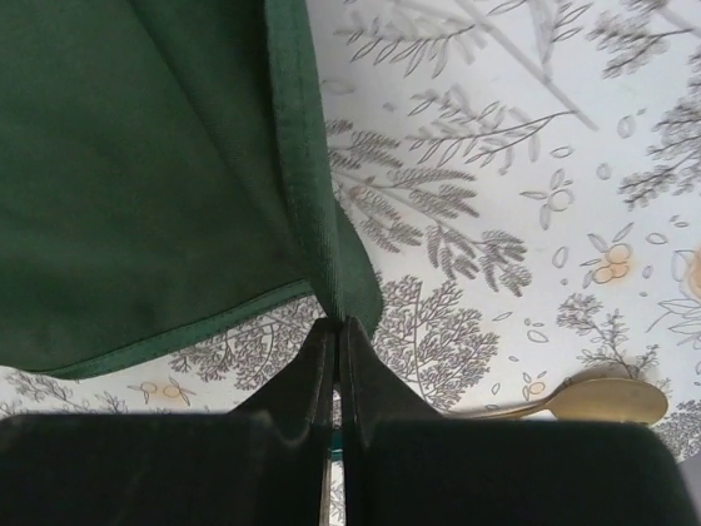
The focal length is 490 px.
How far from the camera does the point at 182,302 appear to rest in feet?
0.57

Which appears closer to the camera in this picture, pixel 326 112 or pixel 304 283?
pixel 326 112

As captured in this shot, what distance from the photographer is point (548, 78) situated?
144mm

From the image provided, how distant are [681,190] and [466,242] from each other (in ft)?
0.25

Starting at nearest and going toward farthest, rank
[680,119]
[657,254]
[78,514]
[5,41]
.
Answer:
[78,514]
[5,41]
[680,119]
[657,254]

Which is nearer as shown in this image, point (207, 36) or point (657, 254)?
point (207, 36)

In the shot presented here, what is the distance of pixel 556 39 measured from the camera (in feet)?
0.45

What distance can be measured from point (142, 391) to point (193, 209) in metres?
0.09

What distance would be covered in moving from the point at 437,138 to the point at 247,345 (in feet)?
0.34

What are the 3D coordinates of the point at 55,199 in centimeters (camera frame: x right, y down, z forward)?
(-9.1, -2.0, 15.0)

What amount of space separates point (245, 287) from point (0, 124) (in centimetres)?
8.7

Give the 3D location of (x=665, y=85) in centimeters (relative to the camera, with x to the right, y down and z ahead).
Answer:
(9.5, -5.4, 14.9)

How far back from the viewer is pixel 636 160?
16.2 centimetres

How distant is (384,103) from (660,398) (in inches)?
6.89

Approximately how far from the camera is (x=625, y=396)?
0.690ft

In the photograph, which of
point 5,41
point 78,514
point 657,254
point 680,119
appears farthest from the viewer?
point 657,254

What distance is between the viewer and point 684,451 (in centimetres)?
26.3

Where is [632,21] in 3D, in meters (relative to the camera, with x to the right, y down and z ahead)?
(0.079, -0.068, 0.138)

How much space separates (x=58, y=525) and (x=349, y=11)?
130 mm

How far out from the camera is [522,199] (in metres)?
0.17

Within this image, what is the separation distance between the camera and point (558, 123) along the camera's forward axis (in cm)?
15.2

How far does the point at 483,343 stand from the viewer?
20.2cm

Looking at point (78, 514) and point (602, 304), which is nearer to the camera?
point (78, 514)
